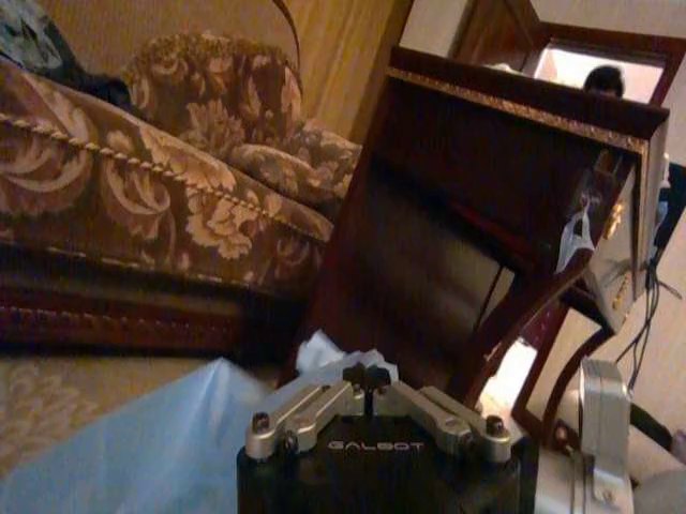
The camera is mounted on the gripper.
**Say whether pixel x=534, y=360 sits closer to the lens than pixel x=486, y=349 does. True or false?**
false

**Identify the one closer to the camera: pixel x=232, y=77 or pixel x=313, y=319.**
Pixel x=313, y=319 is in front.

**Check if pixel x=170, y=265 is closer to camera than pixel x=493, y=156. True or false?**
false

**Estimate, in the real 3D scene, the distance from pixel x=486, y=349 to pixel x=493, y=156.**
233 mm

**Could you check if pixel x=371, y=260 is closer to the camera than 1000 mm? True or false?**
true

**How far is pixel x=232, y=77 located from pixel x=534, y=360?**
About 2261 mm.

